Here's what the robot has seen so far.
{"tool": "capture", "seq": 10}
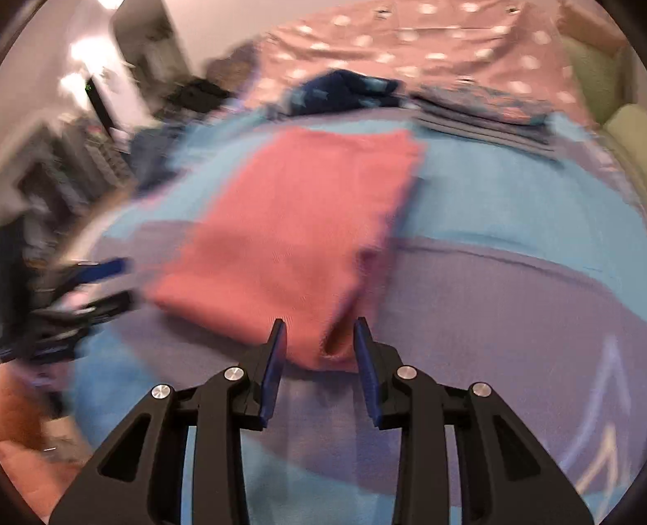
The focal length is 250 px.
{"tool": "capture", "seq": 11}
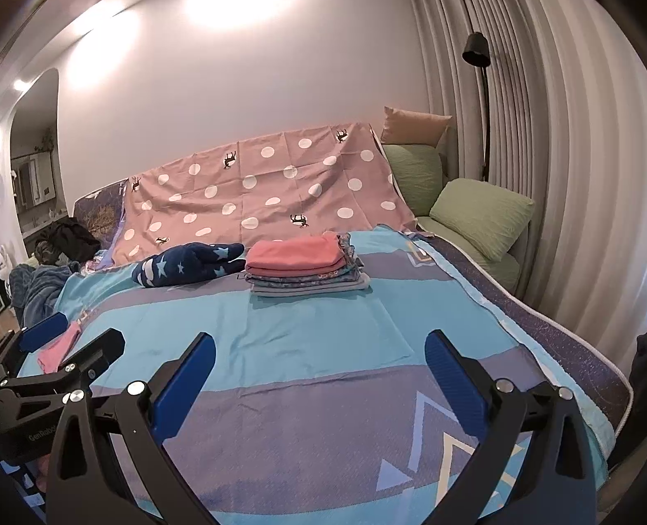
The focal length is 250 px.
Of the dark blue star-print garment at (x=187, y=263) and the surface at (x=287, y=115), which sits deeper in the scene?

surface at (x=287, y=115)

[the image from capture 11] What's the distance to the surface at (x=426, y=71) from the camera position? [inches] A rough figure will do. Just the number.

48

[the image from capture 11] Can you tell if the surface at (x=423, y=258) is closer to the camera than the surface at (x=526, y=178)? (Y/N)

Y

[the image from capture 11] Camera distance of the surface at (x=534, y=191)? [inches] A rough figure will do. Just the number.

30

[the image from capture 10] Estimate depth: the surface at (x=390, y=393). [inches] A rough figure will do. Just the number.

3

